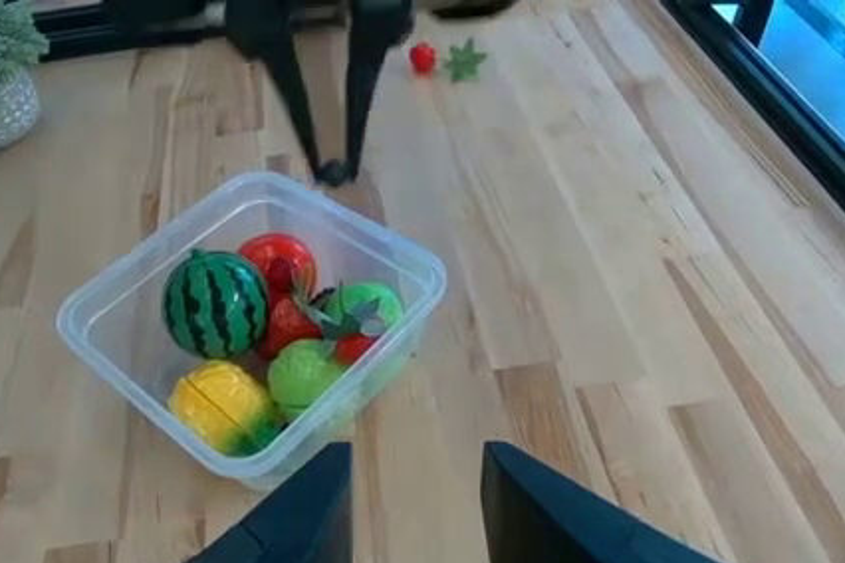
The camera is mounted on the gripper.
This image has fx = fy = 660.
If I poke the dark-striped watermelon on its right side, will it slide toward the centre of the photo?
no

Is 'go right' good advice for getting the gripper to the dark-striped watermelon, judging by the camera view?
no

